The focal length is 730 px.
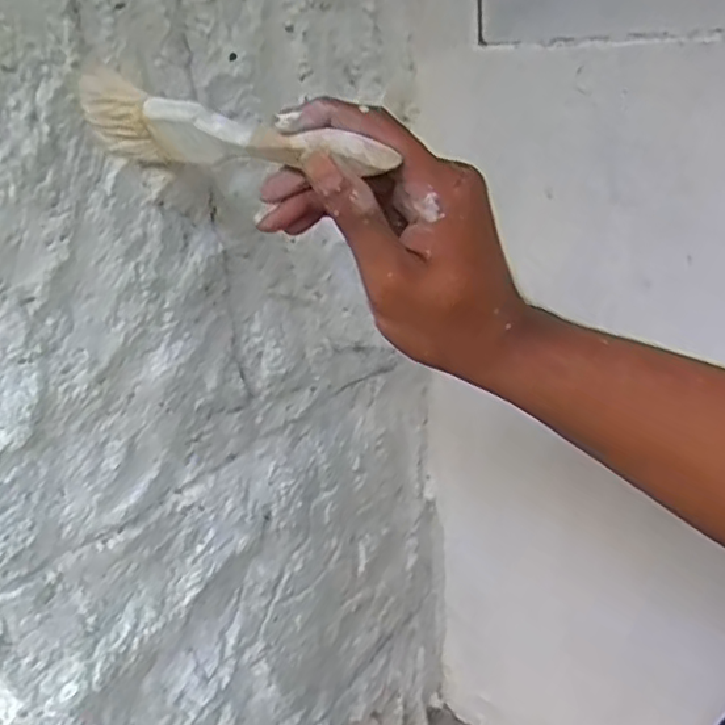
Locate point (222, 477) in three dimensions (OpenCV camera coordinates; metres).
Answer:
(-0.097, 0.080, 0.509)

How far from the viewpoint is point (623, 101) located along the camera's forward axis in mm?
475

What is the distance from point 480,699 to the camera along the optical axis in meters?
0.828

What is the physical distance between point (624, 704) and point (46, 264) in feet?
2.123

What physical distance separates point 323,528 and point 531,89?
37.3cm

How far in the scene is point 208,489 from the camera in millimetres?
499

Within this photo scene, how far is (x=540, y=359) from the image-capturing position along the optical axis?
0.363m

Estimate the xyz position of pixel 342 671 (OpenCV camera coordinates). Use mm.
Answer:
(-19, 287, 681)

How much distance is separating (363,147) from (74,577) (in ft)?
0.994

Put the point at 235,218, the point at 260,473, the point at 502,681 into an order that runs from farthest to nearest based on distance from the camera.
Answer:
1. the point at 502,681
2. the point at 260,473
3. the point at 235,218

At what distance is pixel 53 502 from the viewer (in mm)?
412

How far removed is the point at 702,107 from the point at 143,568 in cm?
45.2

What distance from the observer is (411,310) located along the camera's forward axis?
0.345 m

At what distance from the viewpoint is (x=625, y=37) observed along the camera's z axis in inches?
18.32

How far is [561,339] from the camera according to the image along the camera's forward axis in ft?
1.205

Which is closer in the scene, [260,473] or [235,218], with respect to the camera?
[235,218]

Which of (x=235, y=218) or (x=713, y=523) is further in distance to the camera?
(x=235, y=218)

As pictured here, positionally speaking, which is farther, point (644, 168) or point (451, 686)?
point (451, 686)

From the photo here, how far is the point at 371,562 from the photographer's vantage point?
67.8cm

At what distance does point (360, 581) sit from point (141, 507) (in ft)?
0.907

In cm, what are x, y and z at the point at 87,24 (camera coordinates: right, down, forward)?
(-13.9, -17.1, 37.0)

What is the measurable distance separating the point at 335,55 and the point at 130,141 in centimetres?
18.7

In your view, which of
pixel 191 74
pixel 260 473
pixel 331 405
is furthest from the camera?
pixel 331 405
